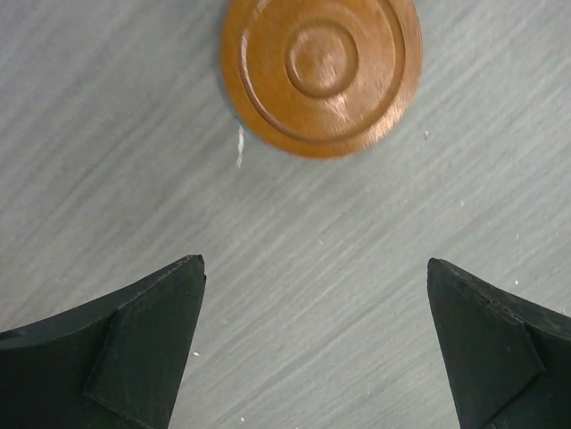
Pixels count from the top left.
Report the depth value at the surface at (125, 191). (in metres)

0.251 metres

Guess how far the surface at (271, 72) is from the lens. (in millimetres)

215 millimetres

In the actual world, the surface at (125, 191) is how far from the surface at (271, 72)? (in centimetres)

11.8 centimetres

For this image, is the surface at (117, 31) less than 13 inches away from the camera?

Yes

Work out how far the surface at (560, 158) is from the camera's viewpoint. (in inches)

9.1 inches

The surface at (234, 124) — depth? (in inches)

9.2 inches

